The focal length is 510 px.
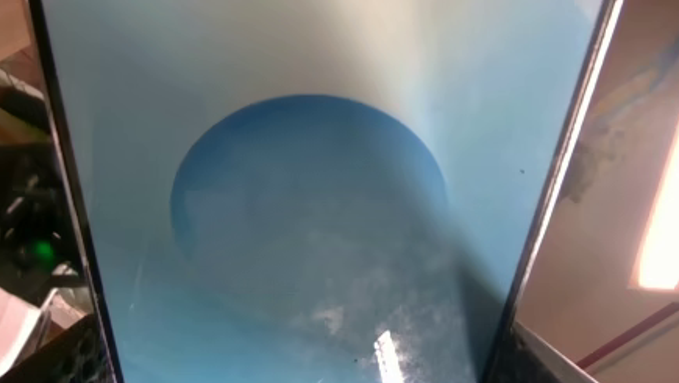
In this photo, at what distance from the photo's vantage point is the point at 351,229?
0.254 feet

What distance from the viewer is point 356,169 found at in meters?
0.073

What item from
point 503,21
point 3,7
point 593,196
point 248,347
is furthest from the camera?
point 593,196

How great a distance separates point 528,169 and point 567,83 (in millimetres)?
13

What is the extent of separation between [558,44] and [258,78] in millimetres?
39

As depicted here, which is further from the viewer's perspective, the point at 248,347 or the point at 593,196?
the point at 593,196

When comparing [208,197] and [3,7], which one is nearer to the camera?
[208,197]

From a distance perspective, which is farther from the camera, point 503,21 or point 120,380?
point 120,380

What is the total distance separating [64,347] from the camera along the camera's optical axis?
73 mm

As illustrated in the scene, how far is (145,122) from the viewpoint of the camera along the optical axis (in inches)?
2.67

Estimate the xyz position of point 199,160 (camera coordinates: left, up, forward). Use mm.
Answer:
(20, 4, 71)

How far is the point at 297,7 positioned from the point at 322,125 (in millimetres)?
16

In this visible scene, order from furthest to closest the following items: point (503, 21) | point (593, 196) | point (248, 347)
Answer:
point (593, 196), point (248, 347), point (503, 21)

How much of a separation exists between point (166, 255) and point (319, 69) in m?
0.037

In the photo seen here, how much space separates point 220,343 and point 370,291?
0.089 ft

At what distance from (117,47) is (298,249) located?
39mm

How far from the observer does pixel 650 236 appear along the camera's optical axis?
304.5 cm

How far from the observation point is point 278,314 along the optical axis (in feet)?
0.277

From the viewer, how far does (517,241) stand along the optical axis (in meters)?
0.080

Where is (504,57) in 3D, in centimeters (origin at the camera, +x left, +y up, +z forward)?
(-2.1, 1.8, 6.6)

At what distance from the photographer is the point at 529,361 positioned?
7.8 centimetres

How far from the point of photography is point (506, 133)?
7.1cm

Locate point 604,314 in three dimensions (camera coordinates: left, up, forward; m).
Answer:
(-1.580, -0.733, 3.187)
